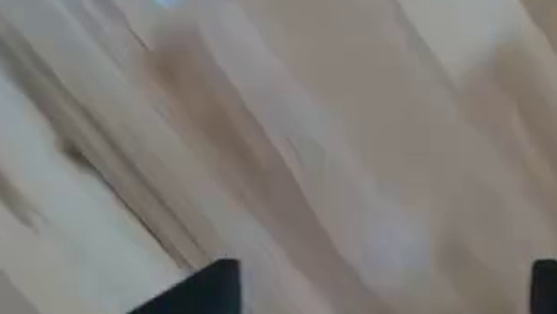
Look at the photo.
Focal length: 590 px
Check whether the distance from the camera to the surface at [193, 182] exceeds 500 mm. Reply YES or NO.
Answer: NO.
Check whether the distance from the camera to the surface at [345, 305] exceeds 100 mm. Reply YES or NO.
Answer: YES.
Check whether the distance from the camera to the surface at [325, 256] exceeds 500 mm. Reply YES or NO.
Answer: NO.
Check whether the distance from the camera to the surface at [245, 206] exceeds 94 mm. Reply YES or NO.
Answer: YES.
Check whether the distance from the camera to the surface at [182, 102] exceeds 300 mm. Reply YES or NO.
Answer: NO.
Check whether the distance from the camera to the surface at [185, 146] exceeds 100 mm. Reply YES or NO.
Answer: YES.
